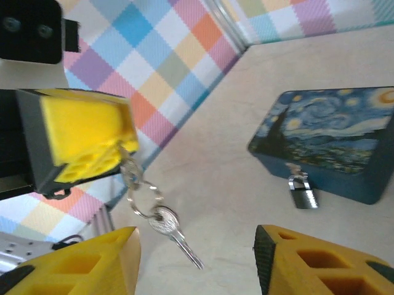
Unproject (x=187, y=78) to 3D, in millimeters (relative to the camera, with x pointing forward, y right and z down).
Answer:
(820, -20, -236)

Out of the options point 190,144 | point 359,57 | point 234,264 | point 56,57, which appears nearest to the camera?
point 56,57

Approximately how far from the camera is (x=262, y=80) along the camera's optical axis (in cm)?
62.5

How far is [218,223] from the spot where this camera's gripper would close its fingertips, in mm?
355

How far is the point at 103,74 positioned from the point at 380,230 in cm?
70.7

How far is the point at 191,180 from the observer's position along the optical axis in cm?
56.6

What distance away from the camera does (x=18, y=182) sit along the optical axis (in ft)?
0.499

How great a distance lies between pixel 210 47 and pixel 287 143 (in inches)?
23.67

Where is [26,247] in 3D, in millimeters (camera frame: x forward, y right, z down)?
(417, -292, 174)

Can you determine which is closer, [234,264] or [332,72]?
[234,264]

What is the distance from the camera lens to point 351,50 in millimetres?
476

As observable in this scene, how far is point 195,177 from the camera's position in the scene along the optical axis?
56.0 cm

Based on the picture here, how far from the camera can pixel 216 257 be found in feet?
1.283

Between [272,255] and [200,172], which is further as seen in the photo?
[200,172]

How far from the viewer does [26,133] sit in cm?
13.3

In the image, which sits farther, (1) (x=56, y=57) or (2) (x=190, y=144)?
(2) (x=190, y=144)

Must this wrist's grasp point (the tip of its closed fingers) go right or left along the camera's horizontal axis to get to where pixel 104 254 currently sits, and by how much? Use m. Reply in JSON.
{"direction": "left", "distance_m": 0.027}

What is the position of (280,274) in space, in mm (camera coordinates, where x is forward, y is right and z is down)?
(68, 24, 36)

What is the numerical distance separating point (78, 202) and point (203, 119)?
477mm

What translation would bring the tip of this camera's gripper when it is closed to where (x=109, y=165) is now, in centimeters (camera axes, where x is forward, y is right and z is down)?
(5.6, -5.3, -2.5)

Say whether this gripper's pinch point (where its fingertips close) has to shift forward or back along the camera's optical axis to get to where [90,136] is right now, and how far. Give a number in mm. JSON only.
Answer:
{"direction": "forward", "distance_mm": 23}

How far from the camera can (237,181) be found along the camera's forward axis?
46.4cm

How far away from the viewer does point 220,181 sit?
49.8cm

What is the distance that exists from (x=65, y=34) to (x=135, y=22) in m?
0.607

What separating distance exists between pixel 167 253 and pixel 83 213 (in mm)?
440

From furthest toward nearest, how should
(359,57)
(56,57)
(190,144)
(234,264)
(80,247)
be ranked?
(190,144) > (359,57) > (234,264) > (56,57) > (80,247)

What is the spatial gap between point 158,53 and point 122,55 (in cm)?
11.4
